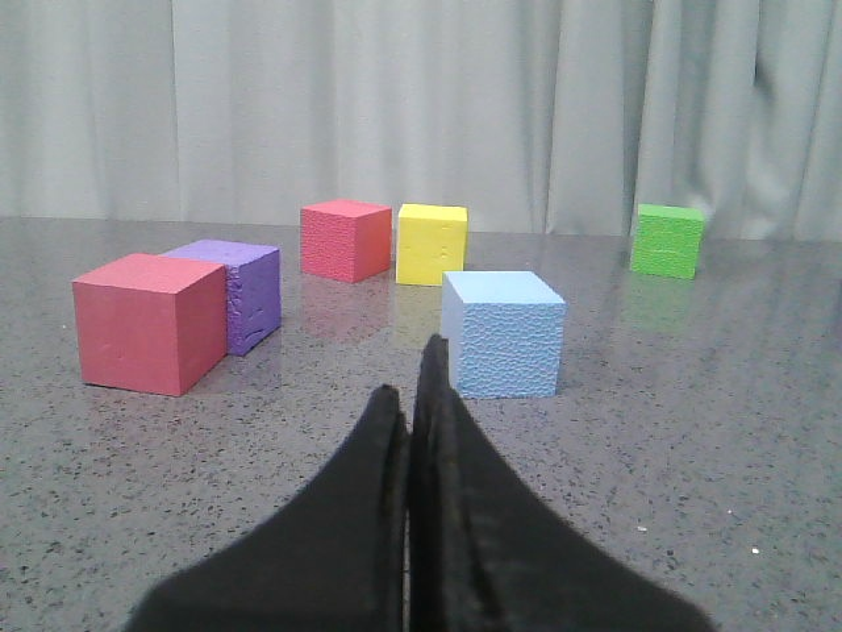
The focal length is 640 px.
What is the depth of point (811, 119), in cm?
79.3
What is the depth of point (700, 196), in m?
0.821
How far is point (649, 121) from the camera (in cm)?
77.2
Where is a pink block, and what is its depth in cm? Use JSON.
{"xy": [150, 312], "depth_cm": 34.4}
